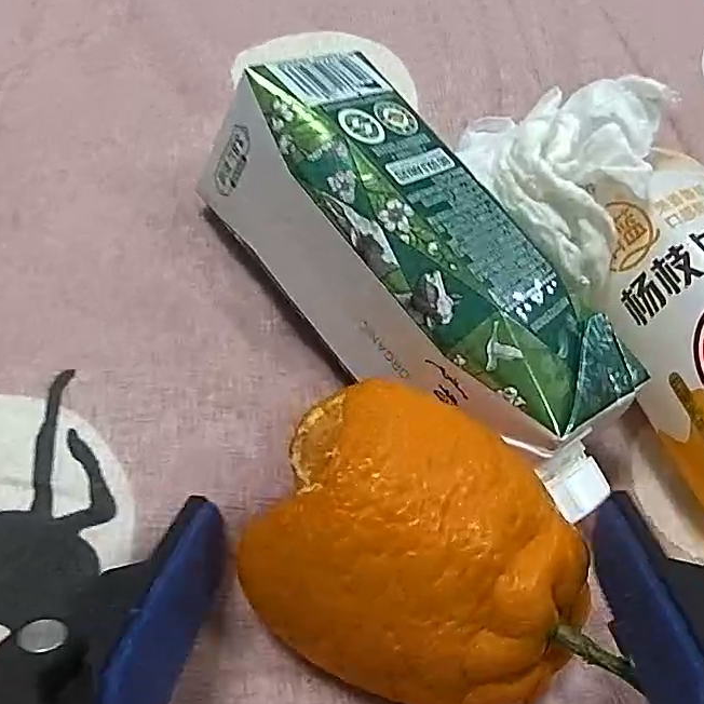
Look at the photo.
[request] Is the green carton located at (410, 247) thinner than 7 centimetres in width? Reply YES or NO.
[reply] YES
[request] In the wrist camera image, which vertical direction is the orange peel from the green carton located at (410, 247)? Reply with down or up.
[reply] Down
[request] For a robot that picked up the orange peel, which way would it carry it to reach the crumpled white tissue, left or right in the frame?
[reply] Right
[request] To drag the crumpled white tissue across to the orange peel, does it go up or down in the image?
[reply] Down
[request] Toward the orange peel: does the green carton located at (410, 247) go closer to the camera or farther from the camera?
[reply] Closer
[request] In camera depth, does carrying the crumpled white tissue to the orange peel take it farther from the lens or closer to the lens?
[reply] Closer
